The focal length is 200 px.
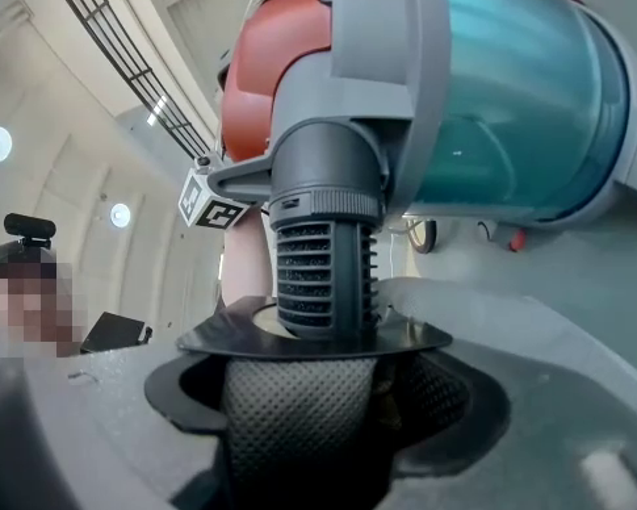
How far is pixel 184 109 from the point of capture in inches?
91.93

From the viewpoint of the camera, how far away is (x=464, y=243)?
1.644 feet

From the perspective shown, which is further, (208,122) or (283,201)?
(208,122)

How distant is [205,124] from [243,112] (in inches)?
155.25

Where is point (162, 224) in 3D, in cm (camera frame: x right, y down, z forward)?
(-521.5, -90.0, 561.0)

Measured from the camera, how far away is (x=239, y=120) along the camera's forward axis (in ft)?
0.353

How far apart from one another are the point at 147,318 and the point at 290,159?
762.3 centimetres

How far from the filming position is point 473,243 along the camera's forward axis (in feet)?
1.494

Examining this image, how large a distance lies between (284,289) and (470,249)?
57.4 cm

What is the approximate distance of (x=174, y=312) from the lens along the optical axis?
6.149m

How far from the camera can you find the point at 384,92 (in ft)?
0.246

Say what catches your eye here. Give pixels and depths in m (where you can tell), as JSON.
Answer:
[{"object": "inlet", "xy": [321, 259], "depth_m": 0.087}, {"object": "grey mesh dust bag", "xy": [301, 417]}]

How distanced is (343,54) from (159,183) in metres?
6.628

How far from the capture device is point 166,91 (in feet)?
7.090

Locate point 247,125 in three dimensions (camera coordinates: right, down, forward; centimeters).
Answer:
(-4.7, -8.3, 10.9)

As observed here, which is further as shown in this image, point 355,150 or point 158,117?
point 158,117

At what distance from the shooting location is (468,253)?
47.8 cm

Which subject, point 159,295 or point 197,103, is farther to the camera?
point 159,295
